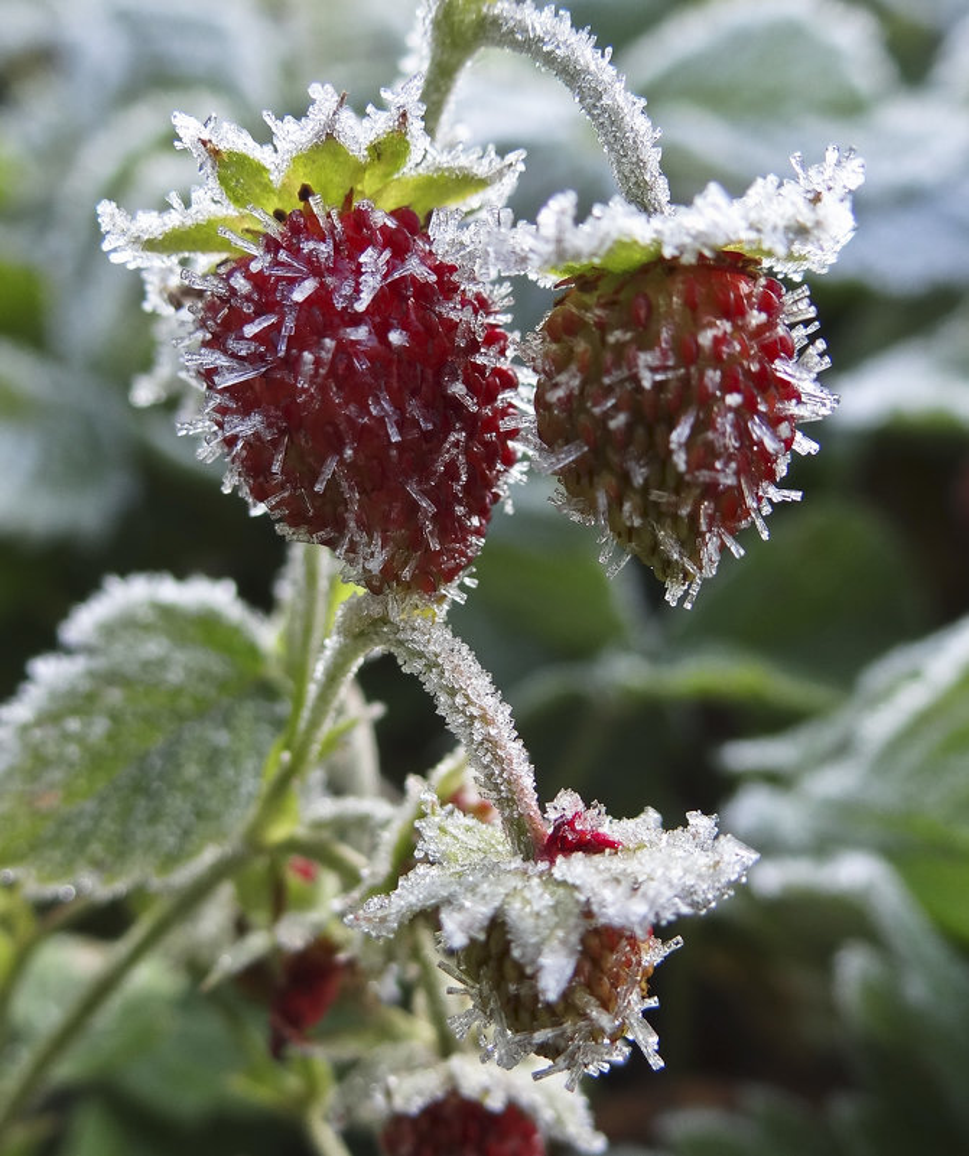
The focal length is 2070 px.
Prompt: Does the frosted strawberry near (341, 328) lie farther from the camera than the point at (198, 696)? Answer yes or no.
Response: No.

Prompt: Let me know the depth of the point at (563, 448).
Response: Approx. 3.1 in.

Prompt: does the point at (308, 332) exceed 5 in in distance from the camera
Answer yes or no.
Response: No.

Prompt: Report the point-to-point distance between the frosted strawberry near (341, 328) and the point at (563, 448).
Response: Approx. 0.4 in.

Prompt: What's the camera's distance to the point at (319, 201)?
Response: Approx. 3.3 in.

Prompt: Measure how far the point at (198, 696) and the point at (308, 332) are from each other.
Response: Approx. 1.4 in.

